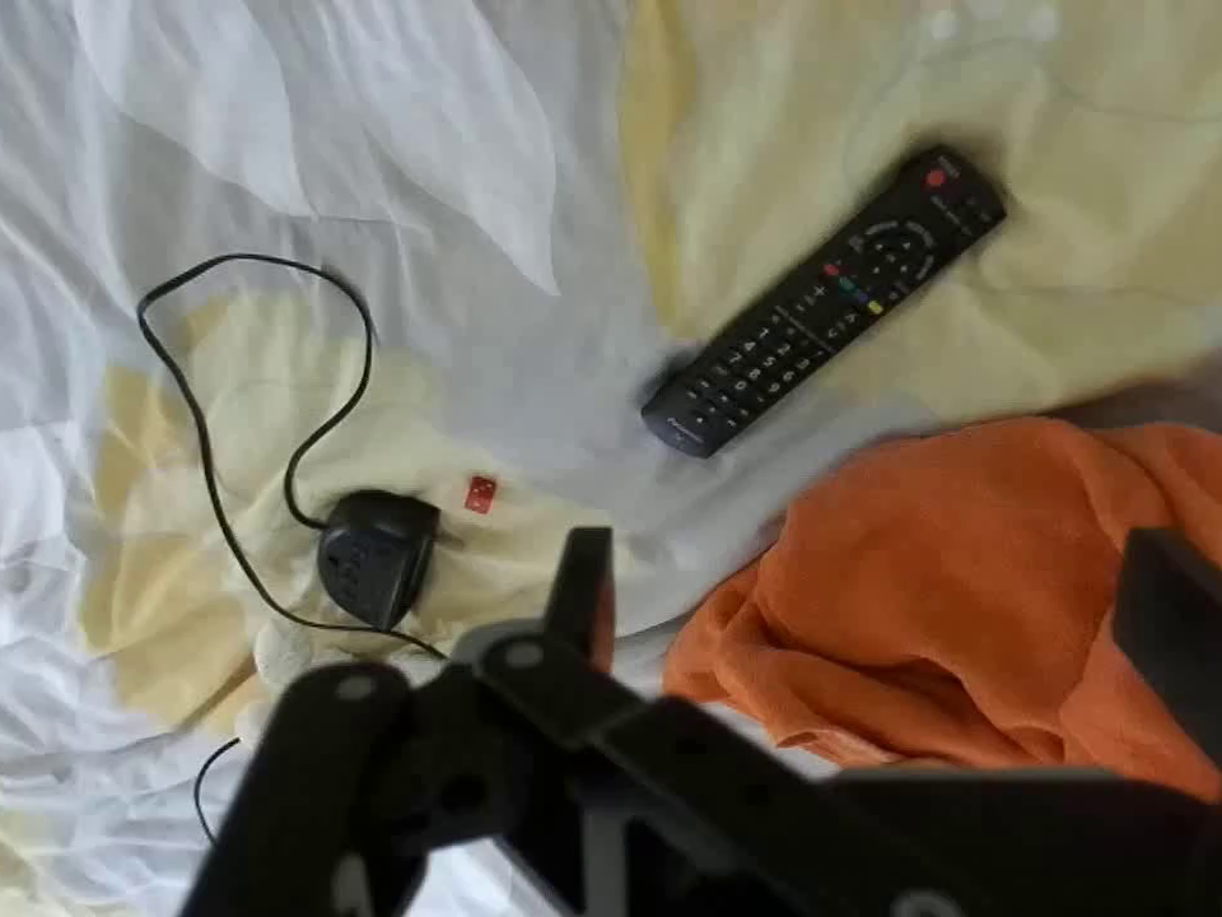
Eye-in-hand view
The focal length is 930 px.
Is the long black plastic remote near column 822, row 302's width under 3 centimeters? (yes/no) No
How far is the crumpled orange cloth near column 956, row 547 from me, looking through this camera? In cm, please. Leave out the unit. 44.8
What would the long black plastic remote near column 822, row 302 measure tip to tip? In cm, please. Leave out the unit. 21.2
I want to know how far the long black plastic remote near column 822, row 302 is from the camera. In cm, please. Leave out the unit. 46.0
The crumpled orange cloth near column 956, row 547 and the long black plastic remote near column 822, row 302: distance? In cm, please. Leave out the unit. 13.5
